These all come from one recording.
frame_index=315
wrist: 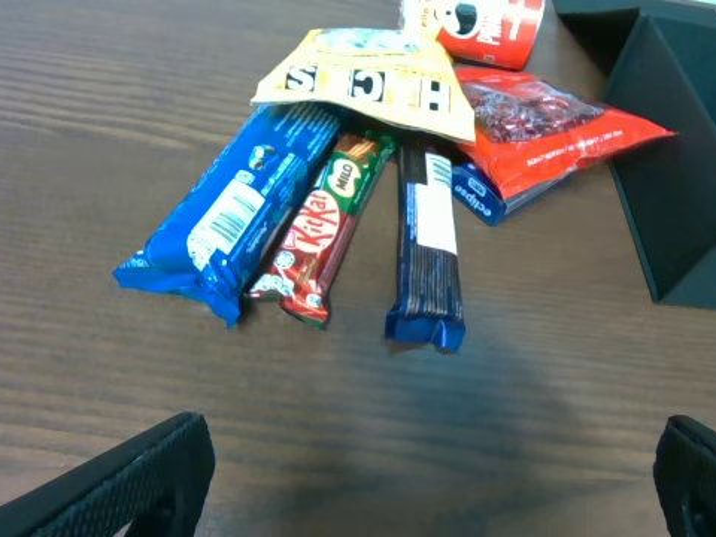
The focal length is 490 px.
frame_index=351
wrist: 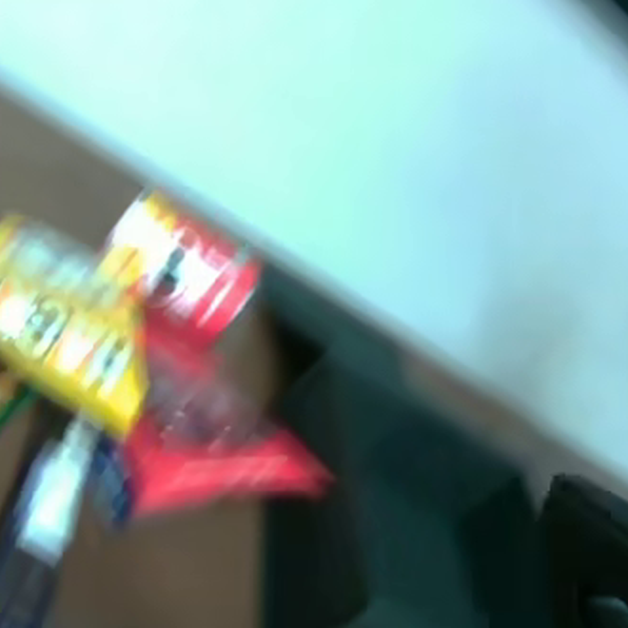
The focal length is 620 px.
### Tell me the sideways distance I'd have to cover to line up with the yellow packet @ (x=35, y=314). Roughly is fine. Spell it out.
Eleven centimetres left.

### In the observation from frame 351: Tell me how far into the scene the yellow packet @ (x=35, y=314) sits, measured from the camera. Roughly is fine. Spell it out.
Thirty centimetres.

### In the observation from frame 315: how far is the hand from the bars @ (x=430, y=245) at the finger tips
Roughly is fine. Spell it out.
Sixteen centimetres.

